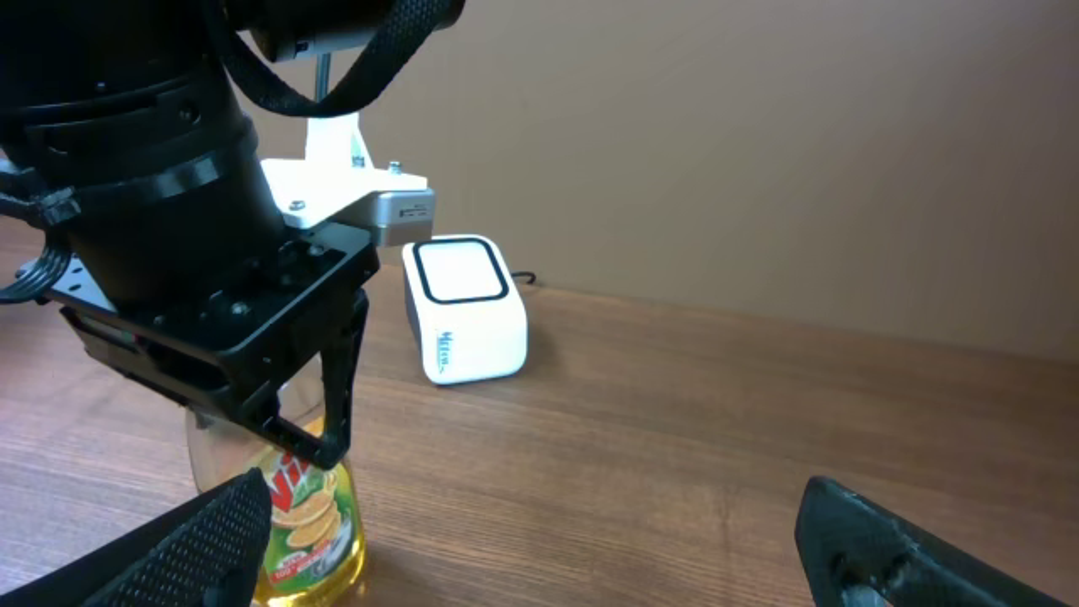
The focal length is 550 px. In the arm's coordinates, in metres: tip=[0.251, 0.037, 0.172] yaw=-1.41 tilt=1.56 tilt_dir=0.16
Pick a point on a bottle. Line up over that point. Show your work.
Bottle: at (312, 562)
Going straight down, the gripper lands: below the picture
Error right in the picture ≈ -0.086 m
Error up in the picture ≈ 0.095 m
Picture right, in the arm's axes = (cos(yaw), sin(yaw)) = (cos(-1.41), sin(-1.41)) = (0.160, -0.987)
Picture up, in the arm's axes = (-sin(yaw), cos(yaw)) = (0.987, 0.160)
Move = error right × picture right + error up × picture up = -0.086 × (0.160, -0.987) + 0.095 × (0.987, 0.160) = (0.080, 0.100) m
Goal = tip + move = (0.251, 0.037) + (0.080, 0.100) = (0.331, 0.137) m
Length of the move = √(0.080² + 0.100²) = 0.128 m
Already lined up (within 0.02 m)? 0.128 ≥ 0.02, so no
